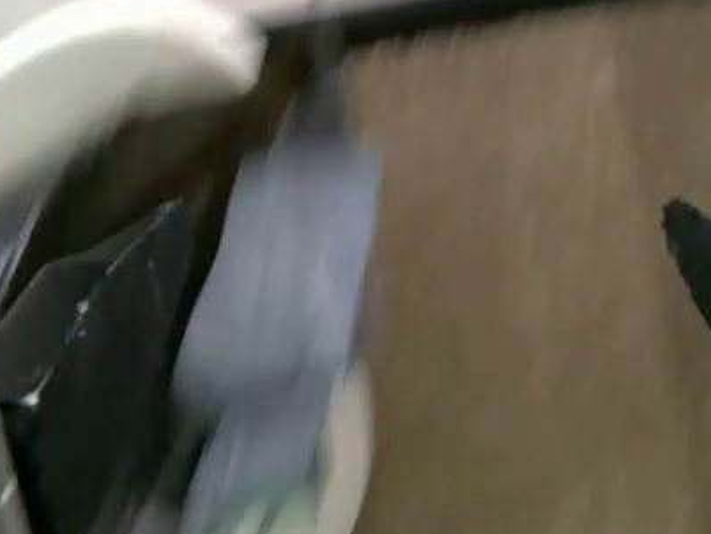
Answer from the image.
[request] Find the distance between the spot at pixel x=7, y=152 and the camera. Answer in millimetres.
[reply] That's 335 mm.
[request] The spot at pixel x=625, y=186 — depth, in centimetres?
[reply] About 49.0 cm.
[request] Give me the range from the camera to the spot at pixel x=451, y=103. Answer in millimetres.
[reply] About 554 mm from the camera.
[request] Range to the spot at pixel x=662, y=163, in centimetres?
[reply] Estimated at 48.9 cm.
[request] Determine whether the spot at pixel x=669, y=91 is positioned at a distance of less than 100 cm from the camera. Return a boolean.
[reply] true
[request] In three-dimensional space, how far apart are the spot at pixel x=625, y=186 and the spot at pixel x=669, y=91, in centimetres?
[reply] Around 8.6 cm.
